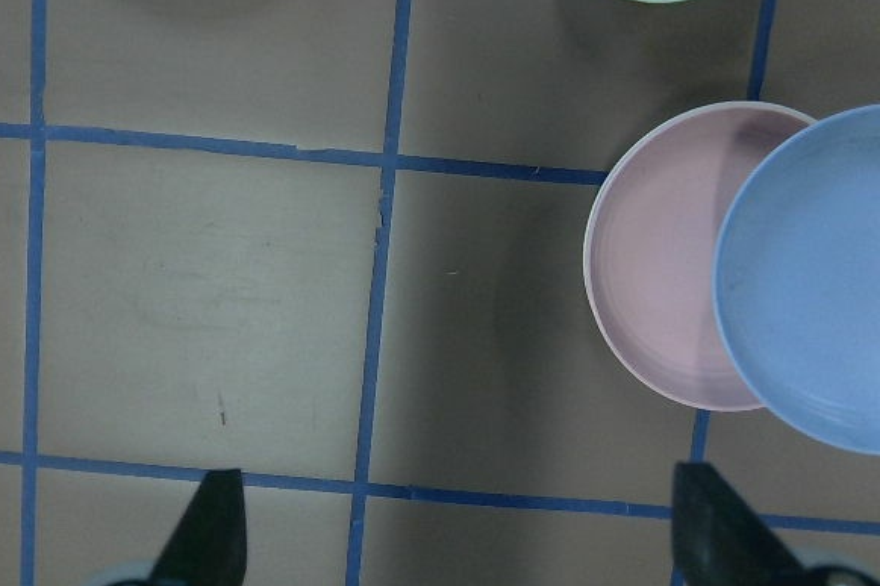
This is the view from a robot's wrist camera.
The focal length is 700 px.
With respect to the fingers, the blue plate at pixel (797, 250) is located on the right.
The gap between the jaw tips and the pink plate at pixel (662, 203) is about 14.6 in.
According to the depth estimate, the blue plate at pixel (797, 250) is 17.5 in from the camera.
